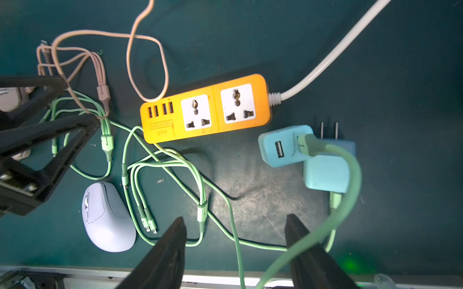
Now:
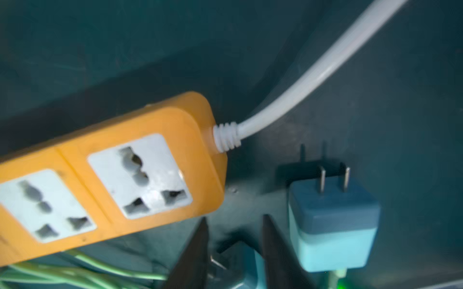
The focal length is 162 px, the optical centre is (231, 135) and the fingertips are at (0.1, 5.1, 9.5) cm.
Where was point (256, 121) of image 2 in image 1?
[290, 91]
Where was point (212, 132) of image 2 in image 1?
[268, 94]
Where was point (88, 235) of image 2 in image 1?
[205, 129]
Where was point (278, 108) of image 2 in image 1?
[301, 84]
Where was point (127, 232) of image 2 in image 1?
[223, 130]
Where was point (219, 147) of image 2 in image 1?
[270, 102]
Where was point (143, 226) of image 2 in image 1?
[230, 128]
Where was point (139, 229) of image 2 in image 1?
[228, 129]
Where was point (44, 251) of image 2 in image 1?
[185, 137]
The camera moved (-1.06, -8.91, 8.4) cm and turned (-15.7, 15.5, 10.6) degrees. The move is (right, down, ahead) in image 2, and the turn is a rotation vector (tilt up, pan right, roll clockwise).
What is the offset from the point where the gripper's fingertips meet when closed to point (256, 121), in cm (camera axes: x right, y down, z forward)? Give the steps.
Same point in image 1: (290, 91)
Lens distortion: small, but non-square pixels can throw off triangulation
Depth by eye ~ 7.9 cm
Right of the camera = (x - centre x) * depth / focal length = (256 - 231) * 7.9 / 162 = 1.2 cm
Down from the camera = (y - centre y) * depth / focal length = (121 - 135) * 7.9 / 162 = -0.7 cm
From the fingertips = (right, down, depth) - fingertips = (1.2, -0.7, 7.9) - (0.1, 5.1, 9.5) = (1.1, -5.8, -1.6) cm
If I closed now, would that point be between the fingertips? no
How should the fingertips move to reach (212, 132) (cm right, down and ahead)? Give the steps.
Same point in image 1: (268, 94)
Lens distortion: small
Corrected for the turn = (268, 94) rotated by (15.7, -15.5, -10.6) degrees = (212, 40)
Shift in y = 40 - 132 = -92 px
Pixels from centre = 40 - 135 = -95 px
Depth = (focal length * move down - pixels from centre * move ahead) / shift = (162 * (-8.91) - (-95) * 8.4) / (-92) = (-1443.42 - (-798)) / (-92) = -645.42 / (-92) = 7.0 cm
Right of the camera = (x - centre x) * depth / focal length = (212 - 231) * 7.0 / 162 = -0.8 cm
Down from the camera = (y - centre y) * depth / focal length = (132 - 135) * 7.0 / 162 = -0.1 cm
From the fingertips = (right, down, depth) - fingertips = (-0.8, -0.1, 7.0) - (0.1, 5.1, 9.5) = (-0.9, -5.2, -2.5) cm
If I closed now, would that point be between the fingertips? no
